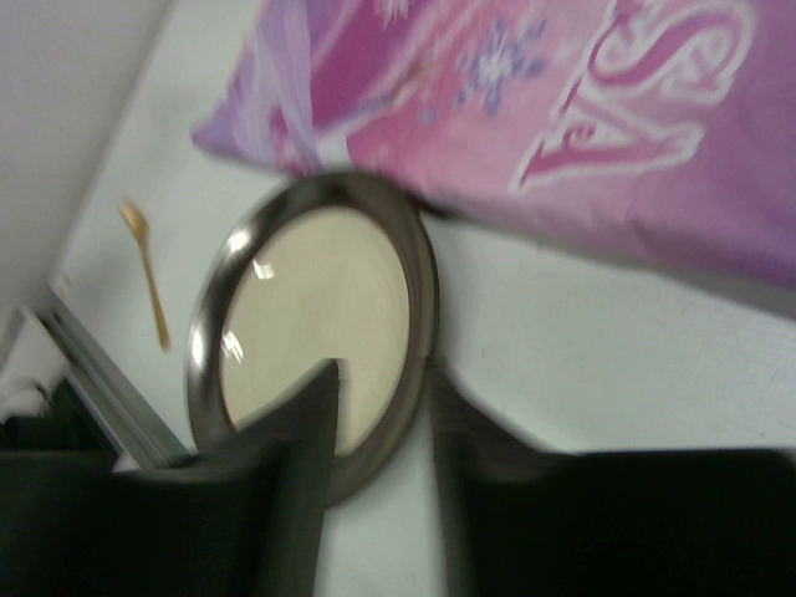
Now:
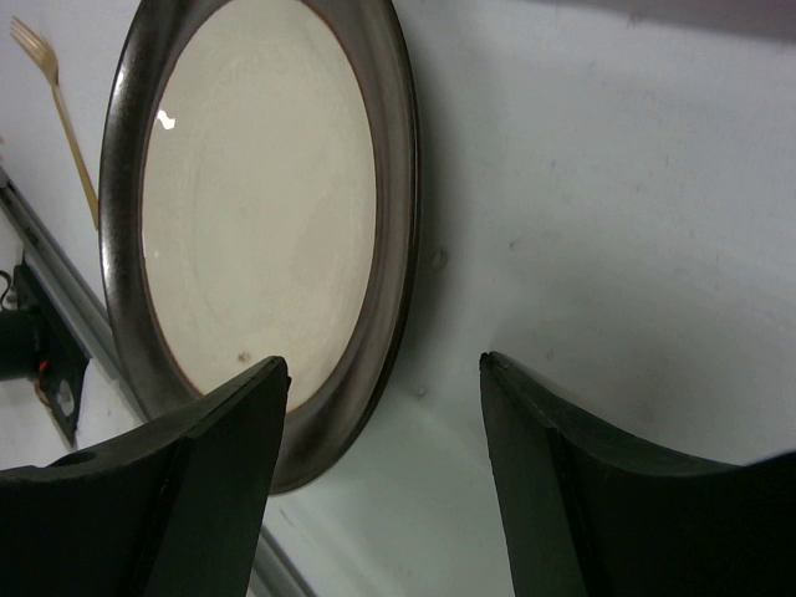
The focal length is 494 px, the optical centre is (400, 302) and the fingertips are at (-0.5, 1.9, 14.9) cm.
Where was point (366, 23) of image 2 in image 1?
[413, 236]
